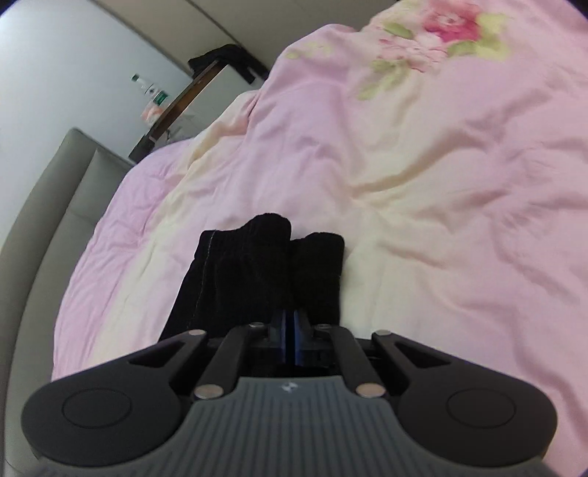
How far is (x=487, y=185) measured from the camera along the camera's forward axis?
139 mm

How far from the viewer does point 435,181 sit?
169 millimetres

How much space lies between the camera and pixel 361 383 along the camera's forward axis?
0.197 ft

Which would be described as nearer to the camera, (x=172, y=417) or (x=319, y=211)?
(x=172, y=417)

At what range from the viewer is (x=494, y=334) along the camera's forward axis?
100mm

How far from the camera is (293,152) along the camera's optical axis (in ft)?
0.943

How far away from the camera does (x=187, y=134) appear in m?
1.080

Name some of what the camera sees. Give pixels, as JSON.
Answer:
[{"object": "pants", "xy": [264, 272]}]

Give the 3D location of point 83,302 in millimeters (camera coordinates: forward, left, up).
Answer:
(555, 544, -140)

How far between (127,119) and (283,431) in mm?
1599

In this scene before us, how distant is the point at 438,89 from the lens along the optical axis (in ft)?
0.624

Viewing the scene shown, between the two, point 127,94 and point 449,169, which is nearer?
point 449,169

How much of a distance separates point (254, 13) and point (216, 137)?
1062 millimetres

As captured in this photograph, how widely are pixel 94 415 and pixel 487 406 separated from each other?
0.087 m

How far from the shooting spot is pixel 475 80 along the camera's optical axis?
162 mm

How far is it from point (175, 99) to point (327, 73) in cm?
99.1

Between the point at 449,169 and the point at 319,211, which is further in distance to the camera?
the point at 319,211

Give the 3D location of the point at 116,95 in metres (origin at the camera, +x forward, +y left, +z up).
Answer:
(1.112, 0.975, 0.842)
